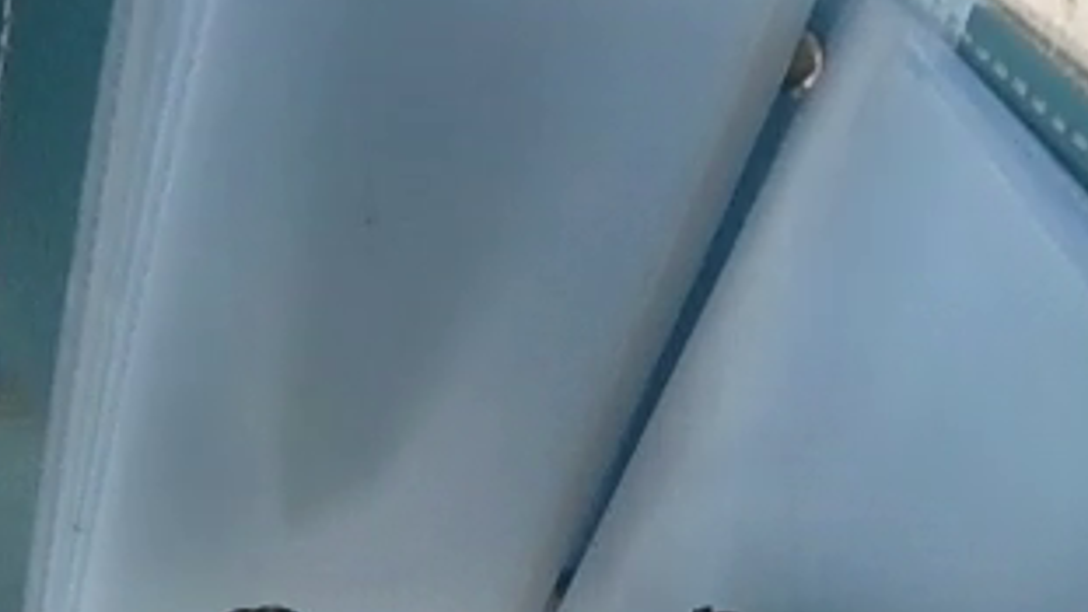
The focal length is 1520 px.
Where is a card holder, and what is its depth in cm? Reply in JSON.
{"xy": [442, 75], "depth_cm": 12.5}
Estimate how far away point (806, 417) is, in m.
0.14
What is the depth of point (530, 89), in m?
0.13
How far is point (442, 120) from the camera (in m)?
0.13
